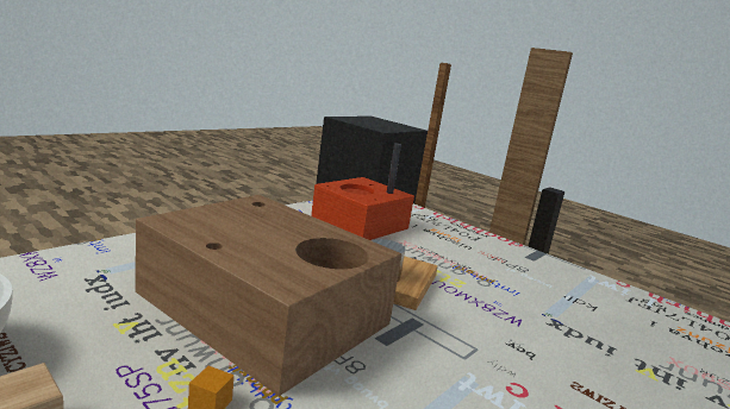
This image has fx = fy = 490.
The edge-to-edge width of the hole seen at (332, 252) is 53 mm.
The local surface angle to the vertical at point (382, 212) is 0 deg.
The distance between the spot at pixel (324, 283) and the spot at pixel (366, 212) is 229 mm.
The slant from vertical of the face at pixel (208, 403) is 1 deg.
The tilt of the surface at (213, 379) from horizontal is 0 deg.
